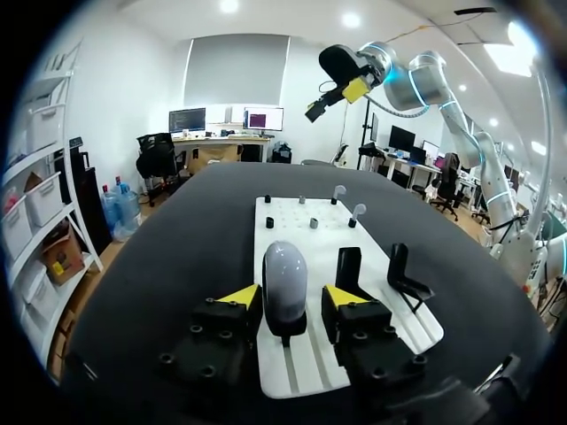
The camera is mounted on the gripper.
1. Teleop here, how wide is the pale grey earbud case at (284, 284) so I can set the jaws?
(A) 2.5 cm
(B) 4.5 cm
(A) 2.5 cm
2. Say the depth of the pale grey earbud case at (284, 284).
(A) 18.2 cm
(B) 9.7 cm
(B) 9.7 cm
